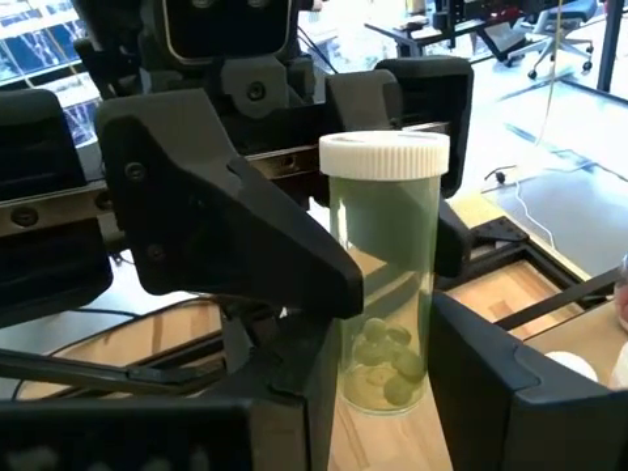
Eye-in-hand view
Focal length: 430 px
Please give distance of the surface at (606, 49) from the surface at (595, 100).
Roughly 33.2 centimeters in a straight line.
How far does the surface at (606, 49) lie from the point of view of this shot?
It's about 265.4 centimeters away.
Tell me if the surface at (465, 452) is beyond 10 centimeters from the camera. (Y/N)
N
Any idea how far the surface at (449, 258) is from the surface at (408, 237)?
Approximately 2.1 centimeters.
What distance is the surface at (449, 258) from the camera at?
The camera is 10.3 centimeters from the surface at (449, 258).
